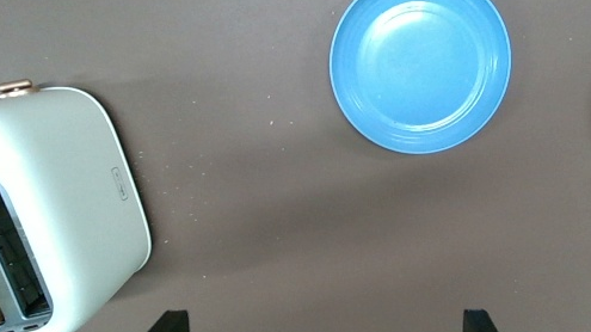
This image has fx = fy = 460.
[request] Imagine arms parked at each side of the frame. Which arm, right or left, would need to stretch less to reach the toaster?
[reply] left
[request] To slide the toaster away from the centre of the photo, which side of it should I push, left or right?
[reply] right
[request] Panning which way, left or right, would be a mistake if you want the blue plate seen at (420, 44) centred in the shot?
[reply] left
